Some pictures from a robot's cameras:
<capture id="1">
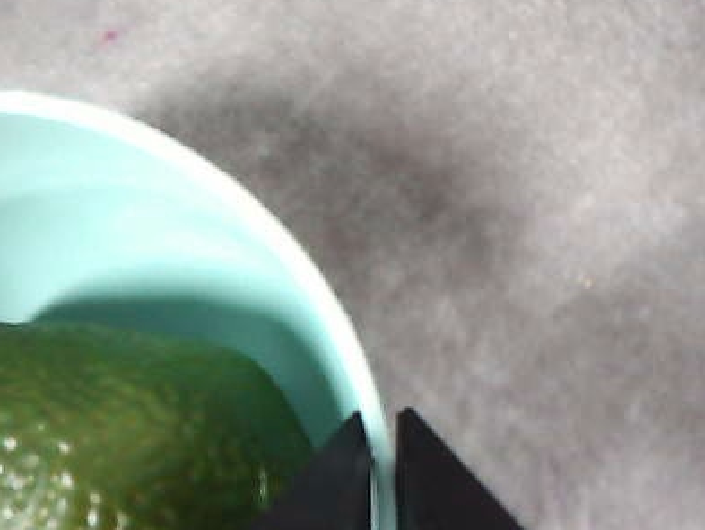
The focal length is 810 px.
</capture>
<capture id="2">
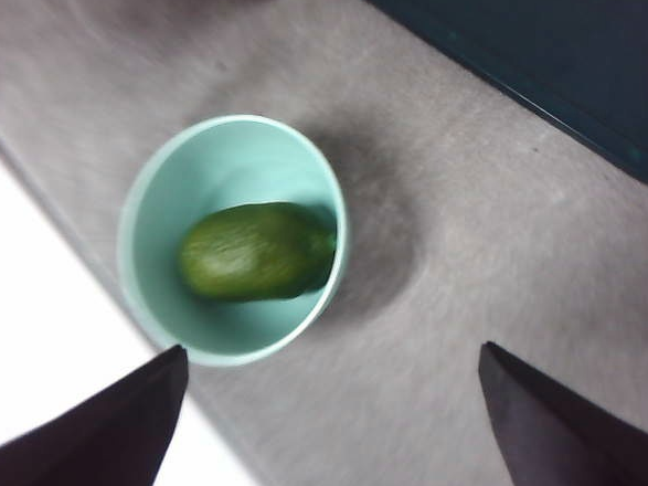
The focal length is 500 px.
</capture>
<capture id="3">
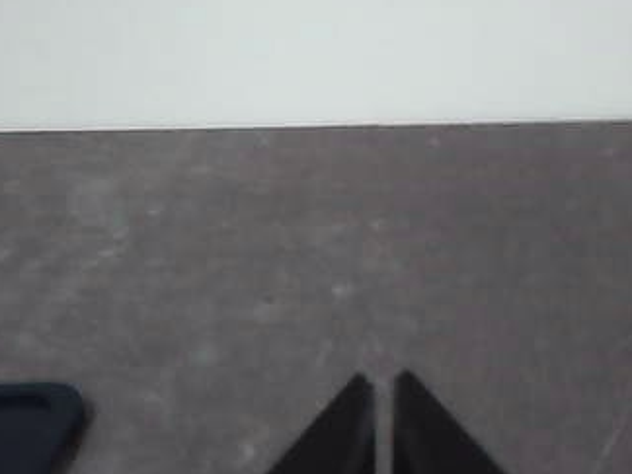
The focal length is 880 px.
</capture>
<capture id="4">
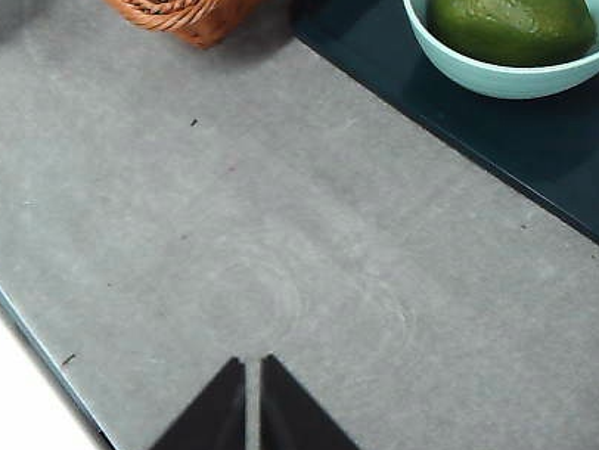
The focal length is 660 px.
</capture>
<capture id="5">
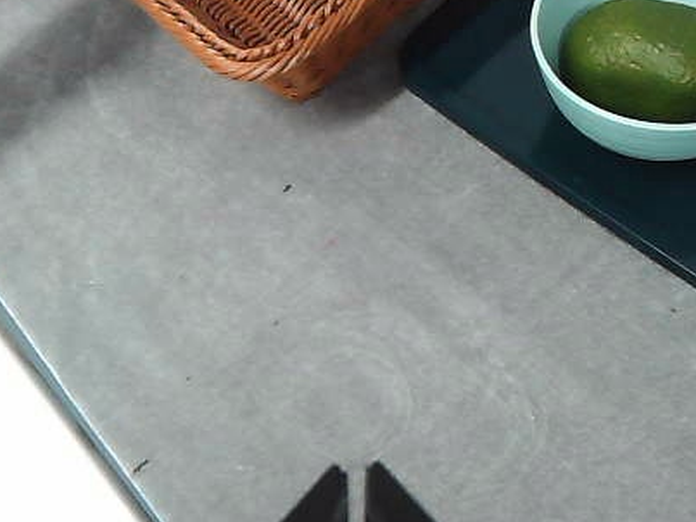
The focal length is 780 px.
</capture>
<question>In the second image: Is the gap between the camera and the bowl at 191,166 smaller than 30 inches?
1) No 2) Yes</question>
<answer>2</answer>
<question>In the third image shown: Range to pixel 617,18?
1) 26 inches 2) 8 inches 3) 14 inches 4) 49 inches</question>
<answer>1</answer>
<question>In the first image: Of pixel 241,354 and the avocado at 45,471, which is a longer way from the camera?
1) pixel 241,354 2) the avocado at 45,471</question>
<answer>1</answer>
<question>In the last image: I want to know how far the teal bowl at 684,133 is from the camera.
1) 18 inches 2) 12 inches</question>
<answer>2</answer>
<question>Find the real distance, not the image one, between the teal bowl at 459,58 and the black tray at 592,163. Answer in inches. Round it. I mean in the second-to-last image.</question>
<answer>4 inches.</answer>
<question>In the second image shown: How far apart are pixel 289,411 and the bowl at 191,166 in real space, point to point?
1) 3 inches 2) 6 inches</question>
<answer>2</answer>
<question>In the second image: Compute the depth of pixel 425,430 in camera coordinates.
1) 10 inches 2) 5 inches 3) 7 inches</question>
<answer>1</answer>
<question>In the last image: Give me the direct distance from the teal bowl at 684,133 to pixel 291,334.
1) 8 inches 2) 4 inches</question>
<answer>1</answer>
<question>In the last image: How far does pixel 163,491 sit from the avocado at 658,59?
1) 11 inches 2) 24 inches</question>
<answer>1</answer>
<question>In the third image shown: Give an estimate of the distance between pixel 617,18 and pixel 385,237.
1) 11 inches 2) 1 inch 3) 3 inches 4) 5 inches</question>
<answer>1</answer>
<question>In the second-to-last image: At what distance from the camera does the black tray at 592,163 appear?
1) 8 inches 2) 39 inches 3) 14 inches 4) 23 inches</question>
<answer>3</answer>
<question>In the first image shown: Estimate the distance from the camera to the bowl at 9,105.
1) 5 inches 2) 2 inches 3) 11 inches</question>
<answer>1</answer>
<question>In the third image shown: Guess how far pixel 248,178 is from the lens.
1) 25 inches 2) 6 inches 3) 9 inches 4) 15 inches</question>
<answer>1</answer>
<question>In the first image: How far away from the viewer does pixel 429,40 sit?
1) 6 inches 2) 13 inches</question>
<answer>1</answer>
